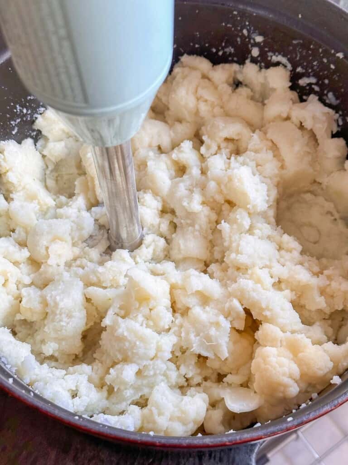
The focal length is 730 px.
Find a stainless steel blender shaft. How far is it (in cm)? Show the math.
Location: (119, 195)
Edge pixels: (112, 147), (128, 249)
Size in the image = sqrt((128 - 112)**2 + (249 - 147)**2) = 103 px
True size ~ 9.8 cm
Depth = focal length * true size / size in the image = 730 * 9.8 / 103 = 69.5 cm
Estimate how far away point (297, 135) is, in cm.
79.6
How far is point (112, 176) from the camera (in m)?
0.665
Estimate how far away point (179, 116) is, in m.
0.847
